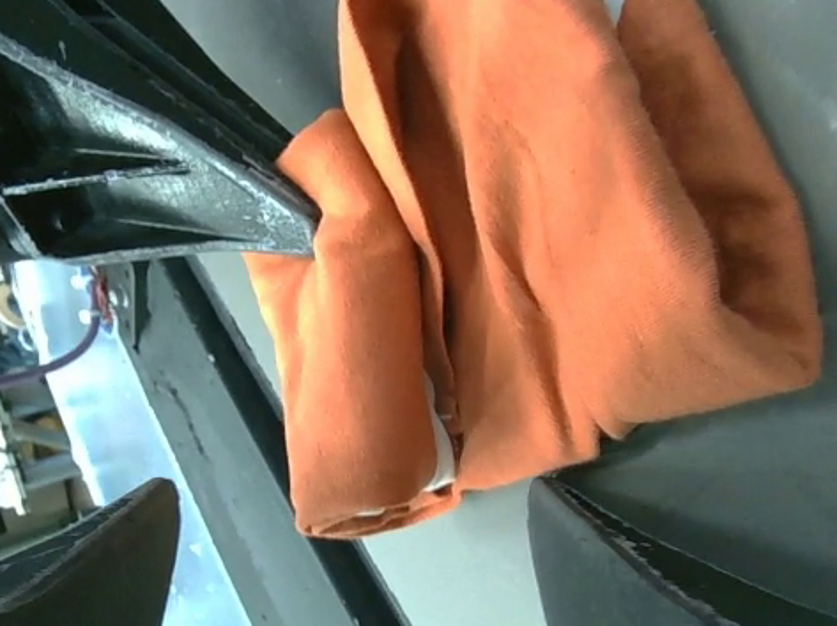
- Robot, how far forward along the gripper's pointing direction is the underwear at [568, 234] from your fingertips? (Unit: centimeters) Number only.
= 0.9
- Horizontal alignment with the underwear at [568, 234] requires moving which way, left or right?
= right
